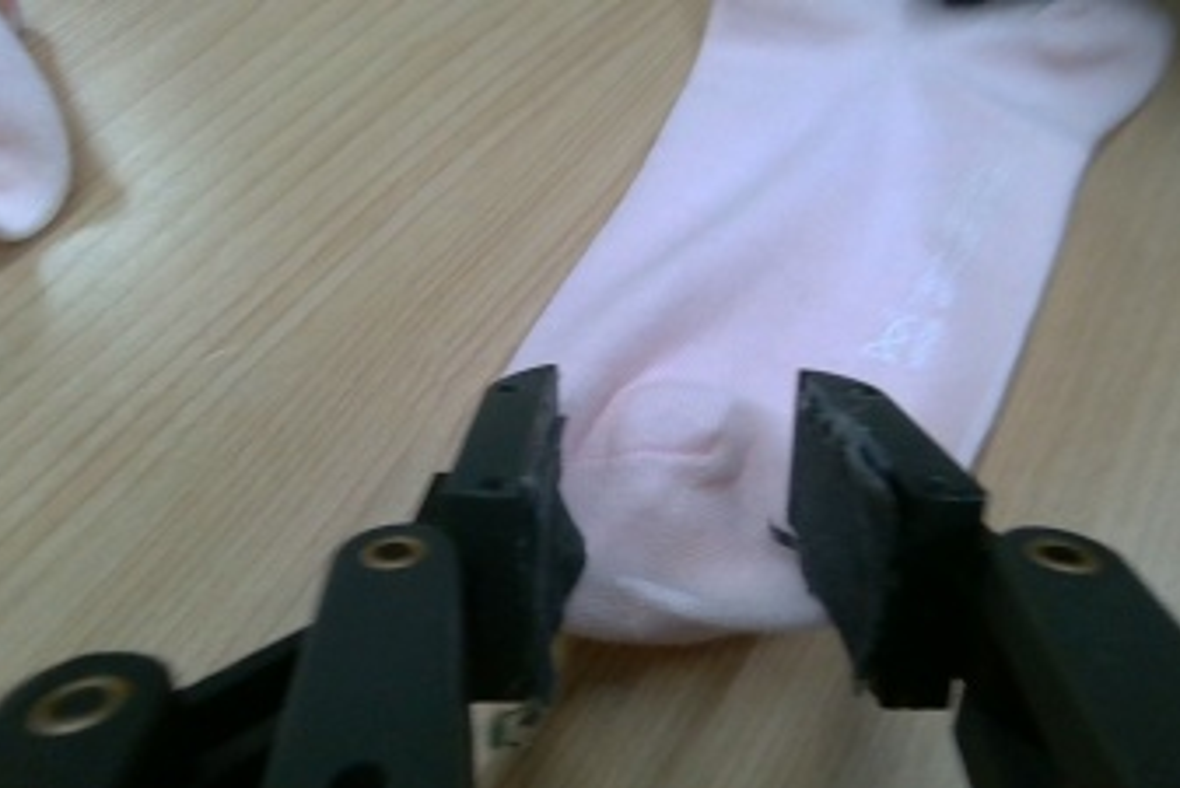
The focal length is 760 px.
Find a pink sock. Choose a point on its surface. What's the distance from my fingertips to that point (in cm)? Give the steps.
Where the fingertips would meet: at (667, 471), depth: about 11.4 cm
Pink sock: at (831, 236), depth: about 13.7 cm
Ahead = object depth - fingertip depth = 13.7 - 11.4 = 2.3 cm
Right of the fingertips: about 3.2 cm
Down from the fingertips: about -4.1 cm
Distance = sqrt(ahead^2 + right^2 + down^2) = sqrt(2.3^2 + 3.2^2 + (-4.1)^2) = 5.7 cm
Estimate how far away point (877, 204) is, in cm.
14.1
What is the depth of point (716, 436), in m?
0.10
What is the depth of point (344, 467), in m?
0.12
